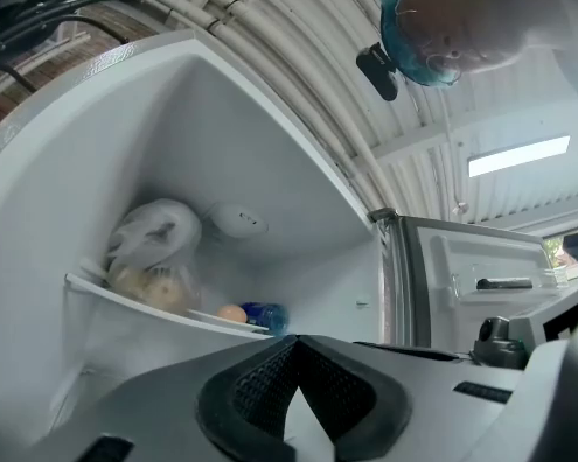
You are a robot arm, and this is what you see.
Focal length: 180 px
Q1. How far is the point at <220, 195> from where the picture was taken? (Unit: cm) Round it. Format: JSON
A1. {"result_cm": 30}

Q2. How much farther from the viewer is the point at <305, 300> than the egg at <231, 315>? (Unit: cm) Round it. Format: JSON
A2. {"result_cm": 11}

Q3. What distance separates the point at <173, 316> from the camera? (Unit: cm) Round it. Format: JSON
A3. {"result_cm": 17}

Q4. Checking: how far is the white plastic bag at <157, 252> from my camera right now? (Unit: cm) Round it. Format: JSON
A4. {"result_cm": 27}

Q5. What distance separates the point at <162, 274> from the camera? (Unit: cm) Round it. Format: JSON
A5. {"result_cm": 31}

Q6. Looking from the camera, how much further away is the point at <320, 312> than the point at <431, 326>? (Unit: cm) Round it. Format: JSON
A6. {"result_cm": 15}

